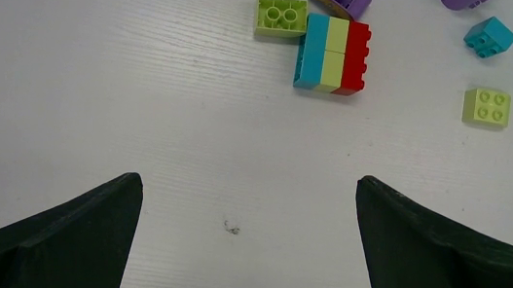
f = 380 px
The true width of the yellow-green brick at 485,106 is 0.044 m.
